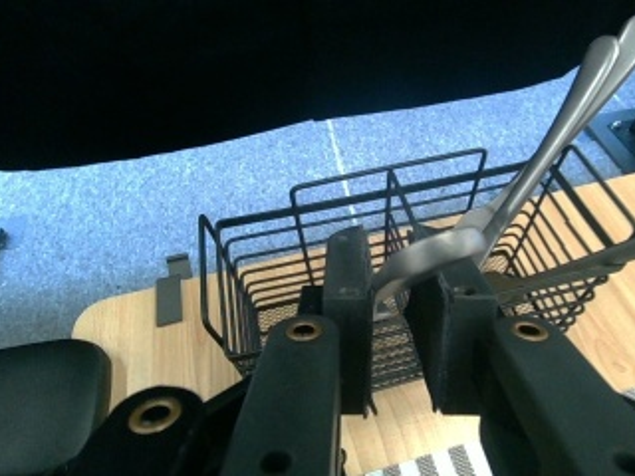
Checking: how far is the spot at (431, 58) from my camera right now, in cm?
That's 104.3 centimeters.
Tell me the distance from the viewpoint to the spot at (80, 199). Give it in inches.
52.9 inches or so.
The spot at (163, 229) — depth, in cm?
About 124.5 centimeters.
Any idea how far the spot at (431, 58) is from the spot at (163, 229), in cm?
I get 84.9 centimeters.
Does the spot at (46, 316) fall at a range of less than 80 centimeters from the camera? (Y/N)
N
